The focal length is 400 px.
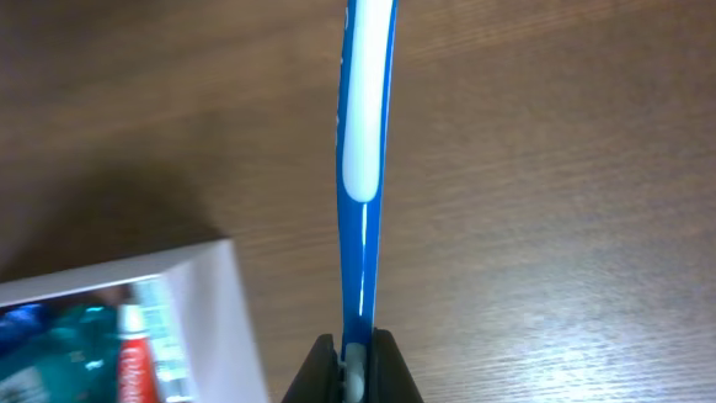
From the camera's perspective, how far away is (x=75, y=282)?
8.06 inches

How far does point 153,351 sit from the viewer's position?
0.849 ft

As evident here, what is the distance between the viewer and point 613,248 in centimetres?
26.1

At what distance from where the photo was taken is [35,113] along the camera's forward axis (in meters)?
0.267

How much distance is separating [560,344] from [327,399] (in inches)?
9.86

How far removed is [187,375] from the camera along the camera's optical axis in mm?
183

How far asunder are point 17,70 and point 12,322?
0.171m

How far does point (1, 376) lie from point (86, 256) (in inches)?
3.96

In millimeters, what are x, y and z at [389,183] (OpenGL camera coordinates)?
(20, 12, -263)

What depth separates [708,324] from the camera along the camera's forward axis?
26.4cm

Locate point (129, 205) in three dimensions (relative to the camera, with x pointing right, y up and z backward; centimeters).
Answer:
(-15.8, -0.3, -27.0)

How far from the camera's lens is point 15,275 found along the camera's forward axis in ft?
0.911

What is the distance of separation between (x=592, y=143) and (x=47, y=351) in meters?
0.347

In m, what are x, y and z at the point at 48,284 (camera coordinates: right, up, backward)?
(-0.177, -0.047, -0.219)

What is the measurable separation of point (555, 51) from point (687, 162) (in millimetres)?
108

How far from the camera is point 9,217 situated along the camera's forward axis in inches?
10.80

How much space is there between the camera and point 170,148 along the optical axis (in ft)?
0.871

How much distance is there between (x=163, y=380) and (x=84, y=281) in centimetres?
8.8
